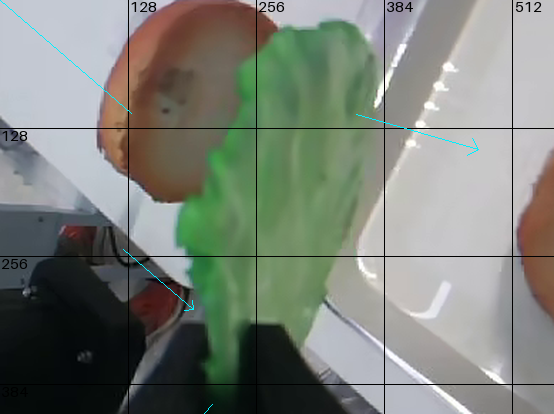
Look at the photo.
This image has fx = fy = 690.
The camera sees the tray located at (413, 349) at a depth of 11 inches.
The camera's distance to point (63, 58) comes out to 18 inches.
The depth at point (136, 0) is 17 inches.
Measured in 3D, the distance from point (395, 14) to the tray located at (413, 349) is 5 inches.
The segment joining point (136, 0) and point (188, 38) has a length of 6 inches.
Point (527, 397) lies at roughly 11 inches from the camera.
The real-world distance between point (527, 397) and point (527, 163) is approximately 4 inches.
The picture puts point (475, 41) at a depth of 11 inches.
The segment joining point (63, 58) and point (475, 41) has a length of 11 inches.
